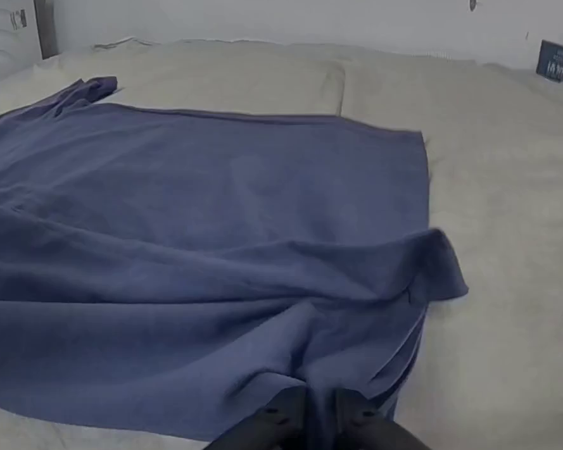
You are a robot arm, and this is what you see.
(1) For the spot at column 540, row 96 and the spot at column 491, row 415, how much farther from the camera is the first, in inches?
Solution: ~15.8 inches
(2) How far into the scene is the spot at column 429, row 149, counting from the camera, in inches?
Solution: ~12.1 inches
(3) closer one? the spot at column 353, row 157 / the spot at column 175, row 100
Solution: The spot at column 353, row 157
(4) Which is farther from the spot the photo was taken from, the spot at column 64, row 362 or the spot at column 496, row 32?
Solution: The spot at column 496, row 32
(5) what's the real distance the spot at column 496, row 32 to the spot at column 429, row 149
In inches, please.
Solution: ~32.1 inches
